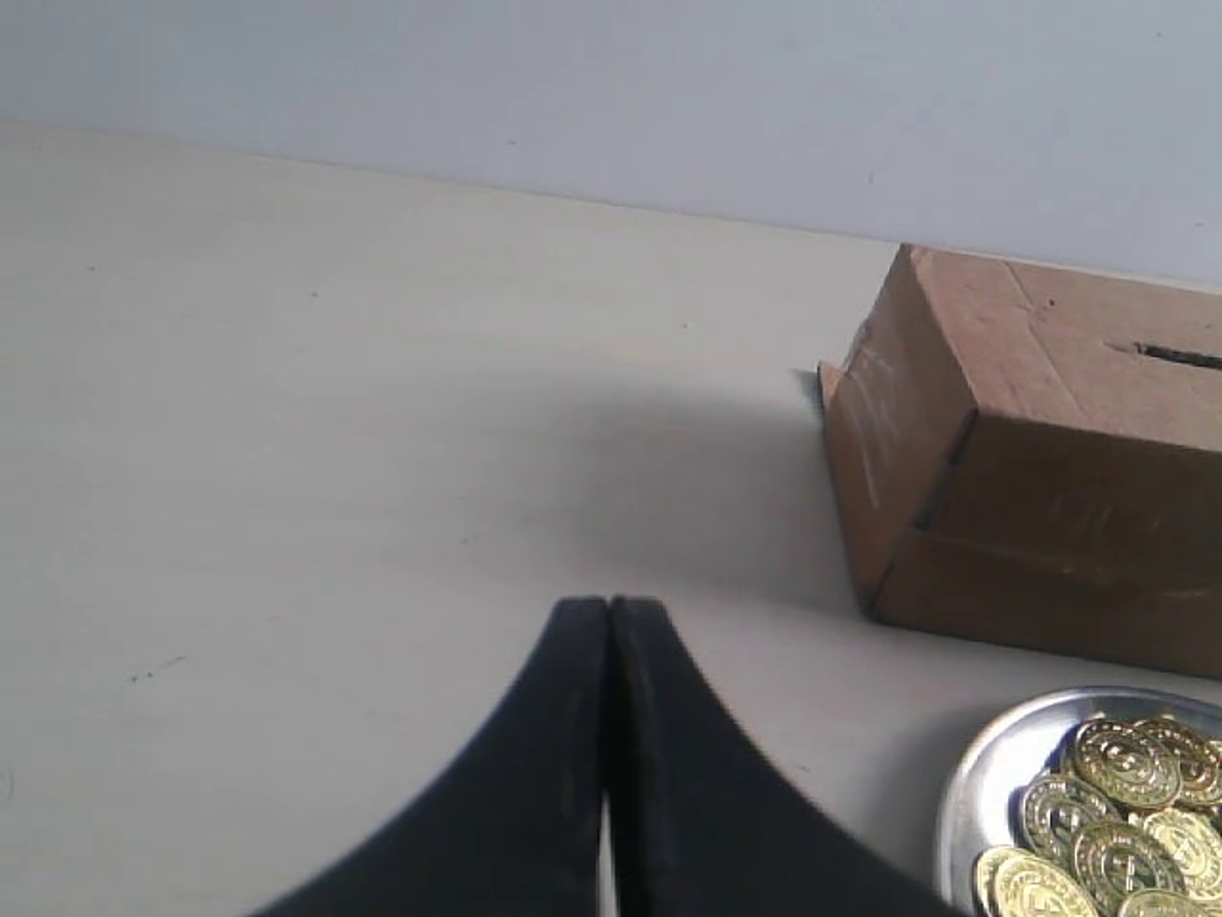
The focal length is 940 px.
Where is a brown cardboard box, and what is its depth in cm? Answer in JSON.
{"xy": [1024, 425], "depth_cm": 31.2}
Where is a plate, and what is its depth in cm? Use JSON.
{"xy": [1020, 740], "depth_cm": 32.3}
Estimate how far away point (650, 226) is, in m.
0.656
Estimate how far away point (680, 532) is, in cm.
40.1
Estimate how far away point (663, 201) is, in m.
0.680
